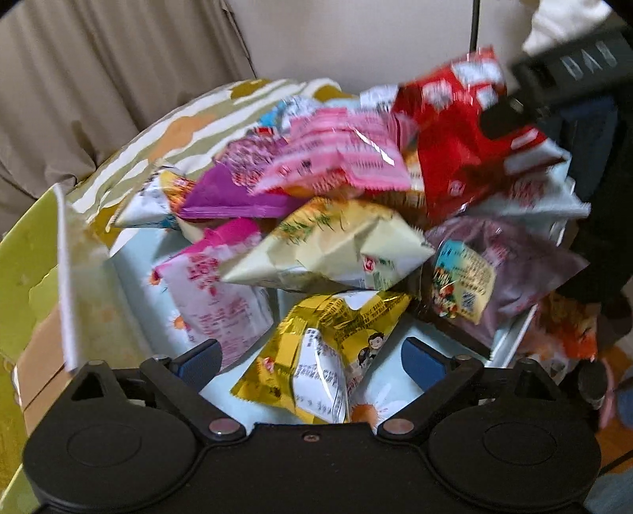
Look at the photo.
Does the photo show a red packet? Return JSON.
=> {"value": true}
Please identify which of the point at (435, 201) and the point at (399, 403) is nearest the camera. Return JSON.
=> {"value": "point at (399, 403)"}
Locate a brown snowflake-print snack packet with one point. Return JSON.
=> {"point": null}
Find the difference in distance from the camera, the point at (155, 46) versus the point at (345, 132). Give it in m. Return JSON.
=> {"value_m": 0.678}
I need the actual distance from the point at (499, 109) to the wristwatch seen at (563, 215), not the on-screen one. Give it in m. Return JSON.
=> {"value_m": null}
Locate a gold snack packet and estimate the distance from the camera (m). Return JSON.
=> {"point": [317, 356], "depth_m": 0.134}
